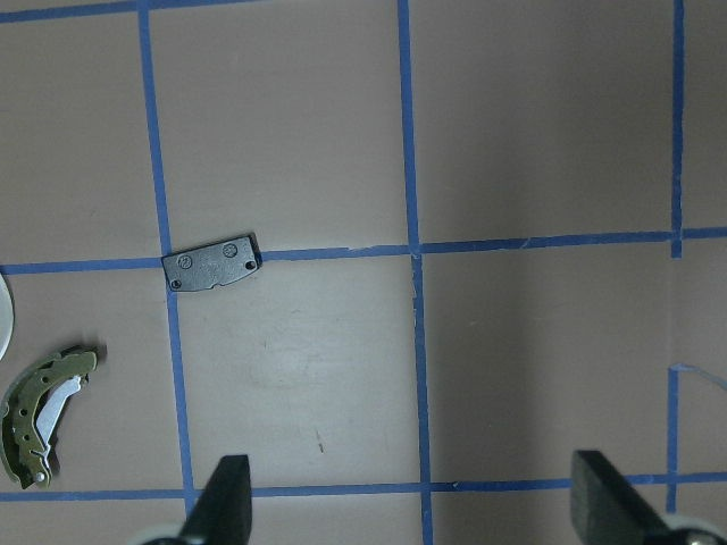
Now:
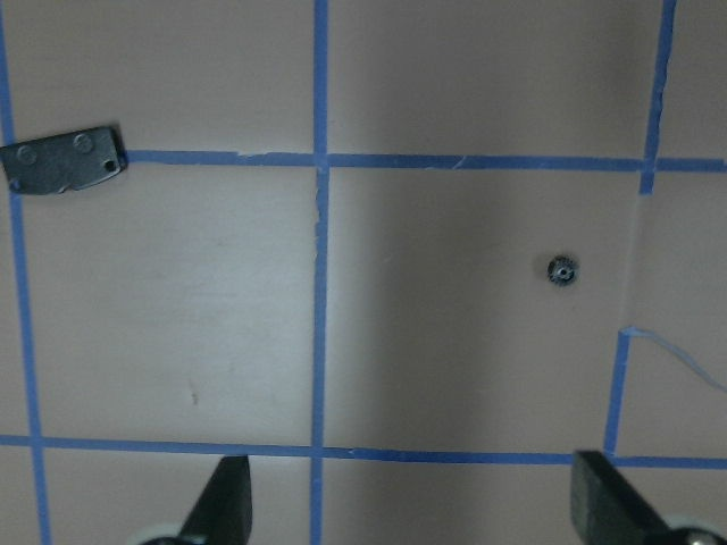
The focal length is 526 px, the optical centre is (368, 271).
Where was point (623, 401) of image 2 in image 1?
[677, 426]
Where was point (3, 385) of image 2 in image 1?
[162, 448]
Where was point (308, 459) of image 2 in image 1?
[418, 494]
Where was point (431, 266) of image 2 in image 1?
[508, 326]
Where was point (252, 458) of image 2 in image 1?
[370, 496]
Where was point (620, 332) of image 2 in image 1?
[670, 368]
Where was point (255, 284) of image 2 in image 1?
[366, 350]
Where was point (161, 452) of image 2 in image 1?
[293, 496]
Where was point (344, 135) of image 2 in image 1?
[432, 229]
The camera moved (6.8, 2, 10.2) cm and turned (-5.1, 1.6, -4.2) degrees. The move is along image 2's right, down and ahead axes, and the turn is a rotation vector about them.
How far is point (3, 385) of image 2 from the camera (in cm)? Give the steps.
In image 1: (162, 448)
Lens distortion: small
Corrected for the turn = (162, 448) rotated by (5.1, -1.6, 4.2) degrees = (140, 383)
Parallax in x = 140 − 3 = 137 px
Pixels from centre = 140 − 368 = -228 px
Depth = (focal length × move right − pixels from centre × move ahead) / parallax = (526 × 6.8 − (-228) × 10.2) / 137 = (3576.8 − (-2325.6)) / 137 = 5902.4 / 137 = 43.1 cm
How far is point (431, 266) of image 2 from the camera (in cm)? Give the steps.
In image 1: (508, 326)
Lens distortion: small
Corrected for the turn = (508, 326) rotated by (5.1, -1.6, 4.2) degrees = (489, 288)
Parallax in x = 489 − 431 = 58 px
Pixels from centre = 489 − 368 = 121 px
Depth = (focal length × move right − pixels from centre × move ahead) / parallax = (526 × 6.8 − 121 × 10.2) / 58 = (3576.8 − 1234.2) / 58 = 2342.6 / 58 = 40.4 cm
